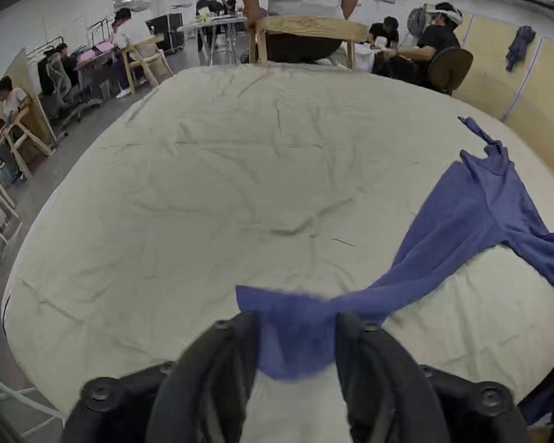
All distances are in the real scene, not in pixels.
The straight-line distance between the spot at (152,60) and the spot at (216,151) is 118.1 inches.
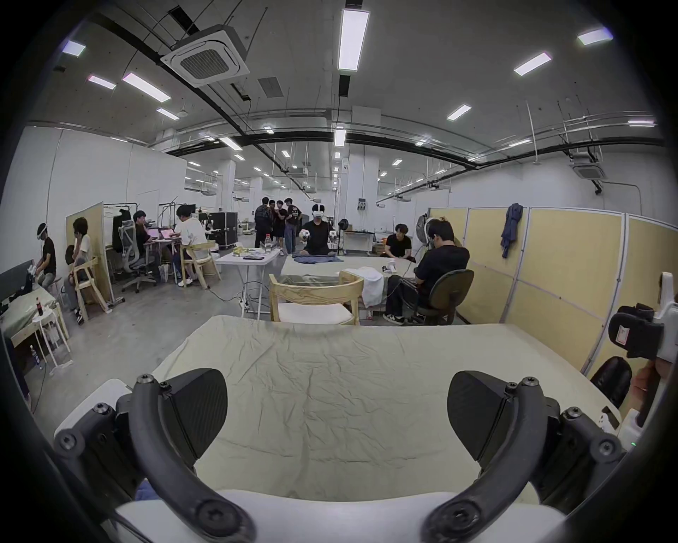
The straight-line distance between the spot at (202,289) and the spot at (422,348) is 118.1 inches.
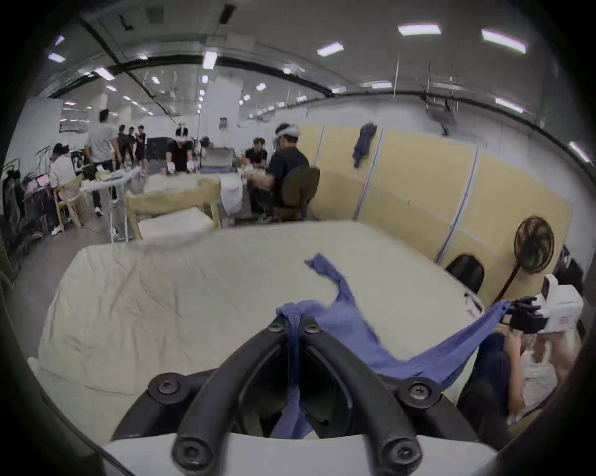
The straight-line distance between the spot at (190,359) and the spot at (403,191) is 70.8 inches.
